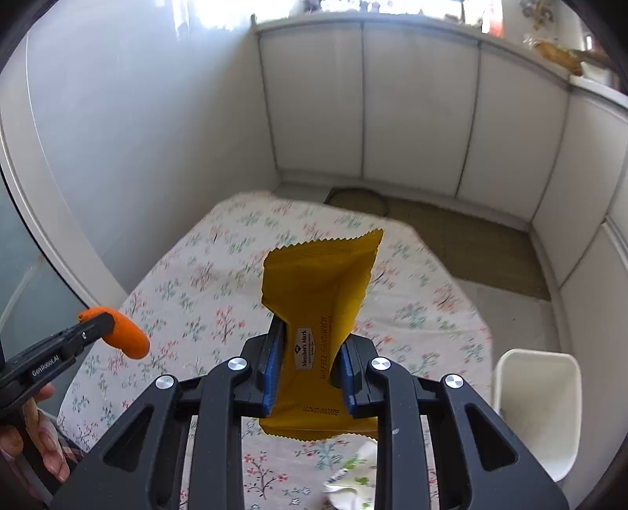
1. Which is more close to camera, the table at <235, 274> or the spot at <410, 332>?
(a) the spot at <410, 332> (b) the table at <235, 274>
a
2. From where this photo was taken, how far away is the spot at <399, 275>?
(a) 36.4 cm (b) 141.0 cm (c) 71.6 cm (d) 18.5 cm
a
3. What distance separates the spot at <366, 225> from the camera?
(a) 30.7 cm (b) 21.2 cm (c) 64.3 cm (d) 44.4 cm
d
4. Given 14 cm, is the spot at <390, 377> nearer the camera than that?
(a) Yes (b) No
a
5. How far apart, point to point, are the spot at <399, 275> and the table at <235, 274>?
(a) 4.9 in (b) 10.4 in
b
